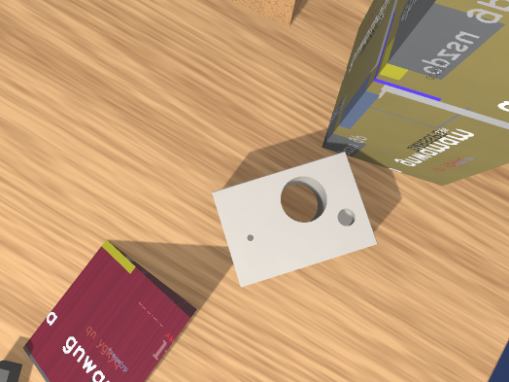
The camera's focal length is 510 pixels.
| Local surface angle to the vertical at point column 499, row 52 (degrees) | 0° |
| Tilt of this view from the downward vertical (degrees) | 7° |
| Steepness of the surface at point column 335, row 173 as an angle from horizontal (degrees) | 0° |
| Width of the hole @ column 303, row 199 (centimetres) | 3 cm |
